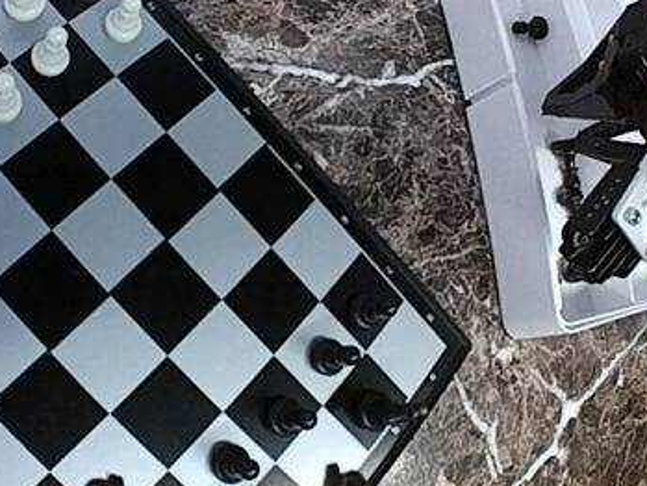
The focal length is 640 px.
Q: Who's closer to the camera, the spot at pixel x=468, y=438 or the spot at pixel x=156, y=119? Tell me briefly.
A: Going with the spot at pixel x=156, y=119.
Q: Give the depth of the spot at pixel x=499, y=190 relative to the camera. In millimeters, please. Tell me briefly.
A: 339 mm.
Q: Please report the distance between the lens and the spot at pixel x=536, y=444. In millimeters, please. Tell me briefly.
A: 344 mm or so.
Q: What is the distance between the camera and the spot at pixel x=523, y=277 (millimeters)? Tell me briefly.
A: I'd estimate 325 mm.
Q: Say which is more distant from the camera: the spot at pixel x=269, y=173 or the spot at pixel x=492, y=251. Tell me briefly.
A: the spot at pixel x=492, y=251
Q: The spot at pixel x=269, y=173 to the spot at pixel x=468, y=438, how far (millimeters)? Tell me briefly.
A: About 173 mm, straight-line.
